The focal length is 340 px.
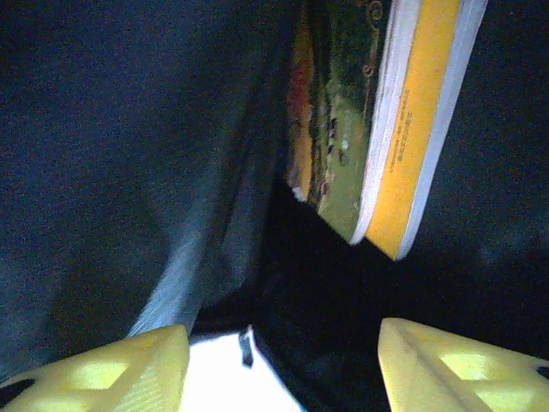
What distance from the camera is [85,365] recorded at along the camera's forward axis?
0.071 m

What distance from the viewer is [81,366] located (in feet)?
0.231
